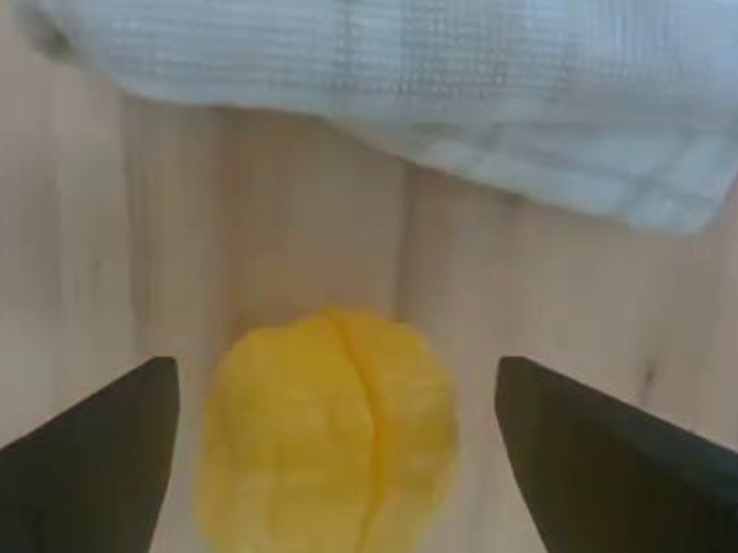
Prompt: What's the left-right separation from the fingertips to the yellow pepper @ [328, 458]?
Response: Maybe 0.004m to the left.

Prompt: Is the cloth @ [574, 60] within 0.04m of the gripper's line of approach?
Response: no

Prompt: how far ahead along the gripper direction is the cloth @ [574, 60]
Response: About 0.009m.

